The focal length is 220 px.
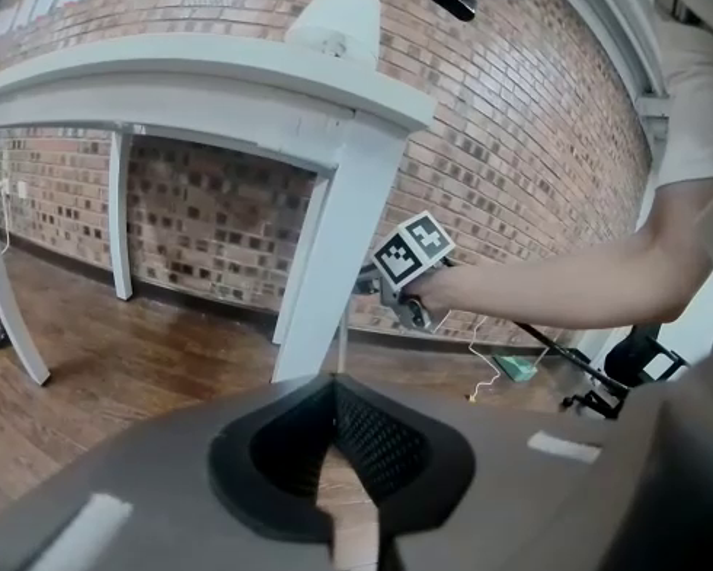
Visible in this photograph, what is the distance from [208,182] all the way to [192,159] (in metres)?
0.10

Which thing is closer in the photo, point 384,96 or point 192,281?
point 384,96

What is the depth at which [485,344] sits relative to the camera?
1329 mm

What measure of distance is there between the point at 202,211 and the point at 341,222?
28.55 inches

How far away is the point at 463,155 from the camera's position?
751 mm

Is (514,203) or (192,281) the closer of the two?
(192,281)

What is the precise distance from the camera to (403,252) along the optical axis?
0.27 meters

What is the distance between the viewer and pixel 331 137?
153mm

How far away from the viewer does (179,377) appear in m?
0.55

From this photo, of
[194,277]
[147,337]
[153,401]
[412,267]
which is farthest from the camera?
[194,277]

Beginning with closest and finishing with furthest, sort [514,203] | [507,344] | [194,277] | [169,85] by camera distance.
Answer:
[169,85] → [194,277] → [514,203] → [507,344]

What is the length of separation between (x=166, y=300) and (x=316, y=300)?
0.94m

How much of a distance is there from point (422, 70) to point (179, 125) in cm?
86.6

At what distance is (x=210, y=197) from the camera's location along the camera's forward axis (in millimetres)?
625

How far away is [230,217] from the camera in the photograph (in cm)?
67.6

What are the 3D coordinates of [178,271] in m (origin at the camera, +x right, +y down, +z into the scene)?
(-0.715, -0.043, 0.717)

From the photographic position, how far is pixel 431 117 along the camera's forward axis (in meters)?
0.14

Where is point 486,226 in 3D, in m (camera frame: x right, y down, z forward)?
(0.608, -0.261, 0.930)

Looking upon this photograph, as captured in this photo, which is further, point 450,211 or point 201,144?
point 450,211

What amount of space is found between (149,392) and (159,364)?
11.0cm

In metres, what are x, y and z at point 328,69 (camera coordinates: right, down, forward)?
(-0.015, -0.145, 0.107)

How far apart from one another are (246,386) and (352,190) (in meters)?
0.72

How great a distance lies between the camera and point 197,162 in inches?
21.98
